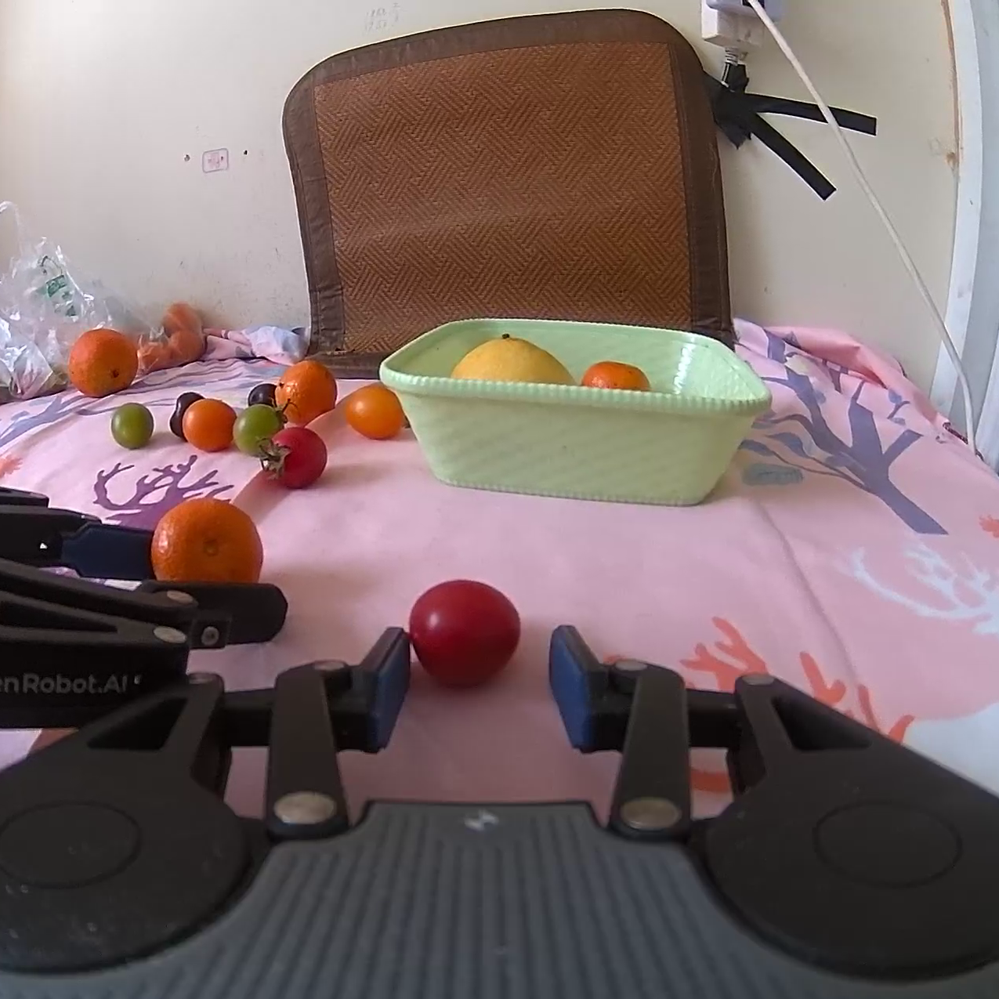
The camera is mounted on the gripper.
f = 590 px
Of the plastic bag and the red tomato, the more remote from the camera is the plastic bag.
The estimated width of the red tomato is 3 centimeters.
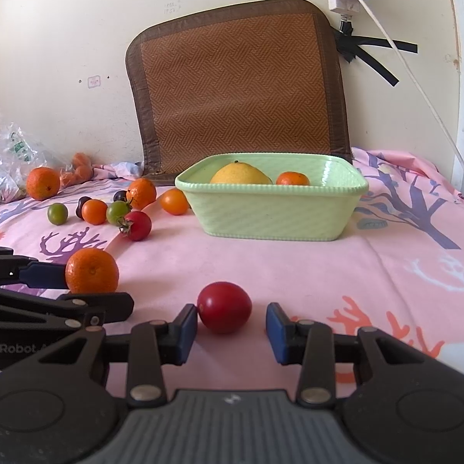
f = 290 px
Of the lone orange and the red tomato, the more remote from the camera is the lone orange.
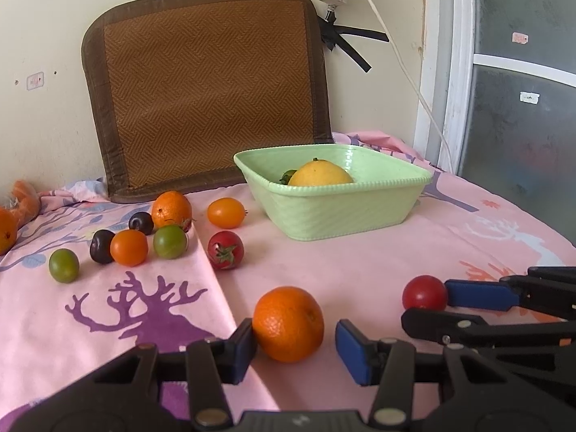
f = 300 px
Of the woven mat and the orange mandarin, the more remote from the camera is the woven mat.
